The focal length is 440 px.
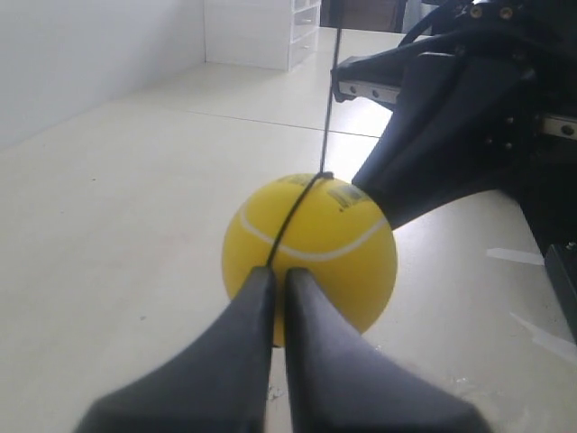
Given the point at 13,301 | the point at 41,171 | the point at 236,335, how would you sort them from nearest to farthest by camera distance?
the point at 236,335
the point at 13,301
the point at 41,171

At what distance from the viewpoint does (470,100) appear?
0.584 ft

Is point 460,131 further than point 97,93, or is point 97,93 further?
point 97,93

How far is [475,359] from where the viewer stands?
1.106 feet

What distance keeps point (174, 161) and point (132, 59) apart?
35.6 centimetres

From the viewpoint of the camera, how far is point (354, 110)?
854mm

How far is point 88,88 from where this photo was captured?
2.513ft

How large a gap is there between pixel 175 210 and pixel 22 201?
0.172 meters

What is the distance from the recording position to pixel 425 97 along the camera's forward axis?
18.4 centimetres

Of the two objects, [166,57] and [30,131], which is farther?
[166,57]

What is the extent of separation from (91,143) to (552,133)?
24.52 inches

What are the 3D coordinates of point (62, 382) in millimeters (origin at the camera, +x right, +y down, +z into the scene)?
(-152, 126, 304)

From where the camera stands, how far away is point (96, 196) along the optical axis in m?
0.526

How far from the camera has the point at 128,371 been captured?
1.029ft

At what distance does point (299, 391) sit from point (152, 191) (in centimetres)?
49.2

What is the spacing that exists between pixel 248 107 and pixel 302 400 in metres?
0.800

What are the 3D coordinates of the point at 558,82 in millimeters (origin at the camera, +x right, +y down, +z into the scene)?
(106, -45, 176)

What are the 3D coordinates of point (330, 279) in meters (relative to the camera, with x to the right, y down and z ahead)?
(0.012, 0.022, 0.120)

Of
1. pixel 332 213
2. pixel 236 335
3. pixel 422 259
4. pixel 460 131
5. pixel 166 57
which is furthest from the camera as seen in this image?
pixel 166 57

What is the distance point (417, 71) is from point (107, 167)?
500 mm

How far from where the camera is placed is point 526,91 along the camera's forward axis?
0.571 ft

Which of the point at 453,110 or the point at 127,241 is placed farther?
the point at 127,241

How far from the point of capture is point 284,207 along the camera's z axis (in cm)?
12.9
